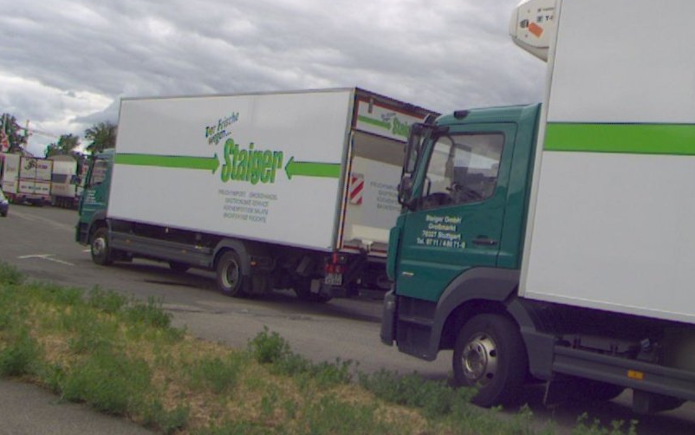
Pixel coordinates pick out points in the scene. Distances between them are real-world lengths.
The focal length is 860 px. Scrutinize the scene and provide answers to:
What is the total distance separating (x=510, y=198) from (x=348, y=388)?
2052 millimetres

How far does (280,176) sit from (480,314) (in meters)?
7.86

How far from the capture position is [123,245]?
19.6 m

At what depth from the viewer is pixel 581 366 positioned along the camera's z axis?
256 inches

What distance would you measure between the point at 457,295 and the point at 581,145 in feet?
5.69

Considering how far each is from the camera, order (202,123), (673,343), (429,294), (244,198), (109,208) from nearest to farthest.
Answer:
1. (673,343)
2. (429,294)
3. (244,198)
4. (202,123)
5. (109,208)

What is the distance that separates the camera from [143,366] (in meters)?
6.33

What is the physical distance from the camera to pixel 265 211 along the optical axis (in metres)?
15.5

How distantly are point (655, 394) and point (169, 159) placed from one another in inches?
533

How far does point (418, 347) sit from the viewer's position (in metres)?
7.95

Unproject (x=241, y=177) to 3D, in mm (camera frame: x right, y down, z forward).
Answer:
(-1904, -696, 16150)

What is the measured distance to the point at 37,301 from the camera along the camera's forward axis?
10.3 metres

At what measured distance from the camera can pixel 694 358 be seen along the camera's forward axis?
631 cm

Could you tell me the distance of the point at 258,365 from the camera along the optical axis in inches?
295

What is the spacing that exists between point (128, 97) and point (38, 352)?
13.9 metres

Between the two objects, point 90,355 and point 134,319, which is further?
point 134,319

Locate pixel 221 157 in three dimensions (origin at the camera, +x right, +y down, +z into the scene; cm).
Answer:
(-235, -108, 1673)

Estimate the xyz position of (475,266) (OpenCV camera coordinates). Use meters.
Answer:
(1.13, 0.41, 7.38)

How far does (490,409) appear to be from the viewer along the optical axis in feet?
23.1

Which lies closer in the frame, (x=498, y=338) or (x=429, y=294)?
(x=498, y=338)

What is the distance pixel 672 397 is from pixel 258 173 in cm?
1072

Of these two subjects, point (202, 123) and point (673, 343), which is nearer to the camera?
point (673, 343)

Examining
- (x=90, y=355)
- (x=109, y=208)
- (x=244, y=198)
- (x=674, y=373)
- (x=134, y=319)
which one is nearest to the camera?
(x=674, y=373)
